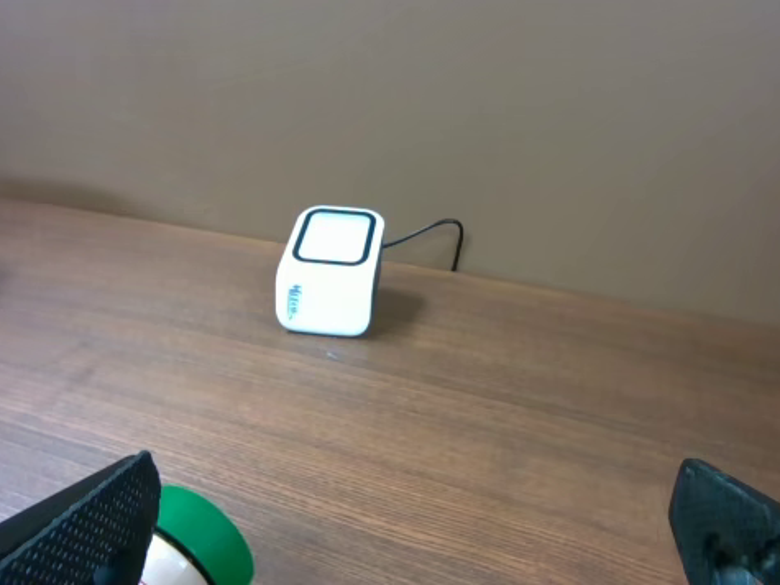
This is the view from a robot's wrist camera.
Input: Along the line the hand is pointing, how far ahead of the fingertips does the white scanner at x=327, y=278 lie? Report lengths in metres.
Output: 0.368 metres forward.
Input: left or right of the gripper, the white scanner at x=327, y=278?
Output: Confirmed: left.
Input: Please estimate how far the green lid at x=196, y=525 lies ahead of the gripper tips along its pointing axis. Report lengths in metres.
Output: 0.093 metres.
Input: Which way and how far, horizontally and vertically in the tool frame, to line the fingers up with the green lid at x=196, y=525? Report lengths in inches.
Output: The sideways and vertical offset from the gripper's axis to the green lid at x=196, y=525 is 3.8 inches to the left and 4.6 inches down.
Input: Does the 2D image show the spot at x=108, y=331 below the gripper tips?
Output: No.
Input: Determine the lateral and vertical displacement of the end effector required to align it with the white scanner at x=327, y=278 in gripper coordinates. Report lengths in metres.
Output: In the gripper frame, pointing the fingers straight at the white scanner at x=327, y=278 calls for a shift of 0.081 metres to the left and 0.120 metres down.
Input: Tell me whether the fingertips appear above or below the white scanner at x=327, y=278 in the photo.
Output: The fingertips appear below the white scanner at x=327, y=278 in the photo.
